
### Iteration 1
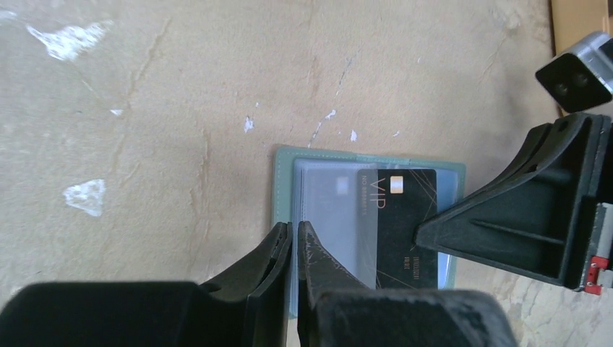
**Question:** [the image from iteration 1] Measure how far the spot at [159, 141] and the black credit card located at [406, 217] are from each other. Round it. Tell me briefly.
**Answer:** Looks like 16 centimeters.

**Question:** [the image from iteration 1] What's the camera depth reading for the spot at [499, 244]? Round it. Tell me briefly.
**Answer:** 19 centimeters.


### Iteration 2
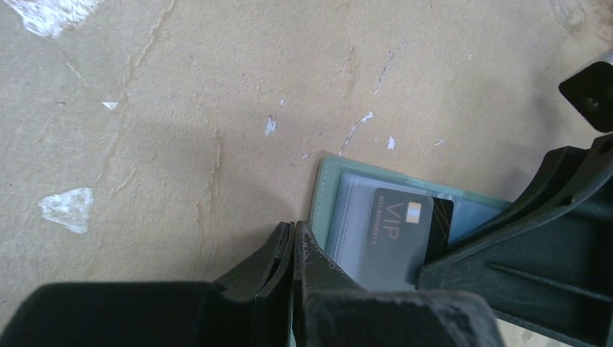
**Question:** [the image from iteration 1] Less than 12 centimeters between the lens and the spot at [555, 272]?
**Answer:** no

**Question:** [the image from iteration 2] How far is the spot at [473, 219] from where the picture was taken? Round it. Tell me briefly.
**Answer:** Roughly 19 centimeters from the viewpoint.

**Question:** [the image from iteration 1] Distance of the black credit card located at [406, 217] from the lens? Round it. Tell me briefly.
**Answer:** It's 21 centimeters away.

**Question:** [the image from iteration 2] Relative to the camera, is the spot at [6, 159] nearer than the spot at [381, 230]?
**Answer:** yes

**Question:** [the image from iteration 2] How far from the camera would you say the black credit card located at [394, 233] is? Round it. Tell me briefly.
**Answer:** It's 17 centimeters away.

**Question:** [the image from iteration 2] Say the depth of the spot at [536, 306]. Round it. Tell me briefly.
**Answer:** 15 centimeters or so.

